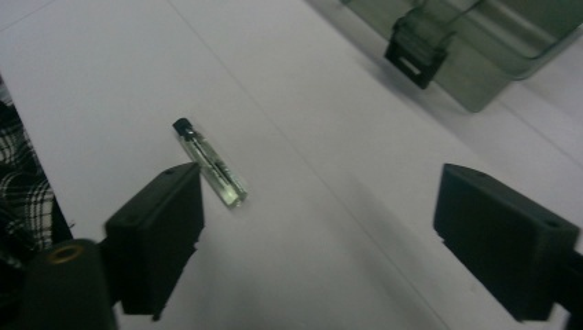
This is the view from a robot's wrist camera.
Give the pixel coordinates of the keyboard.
Keyboard not found
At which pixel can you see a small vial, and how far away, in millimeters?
(209, 164), 141 mm
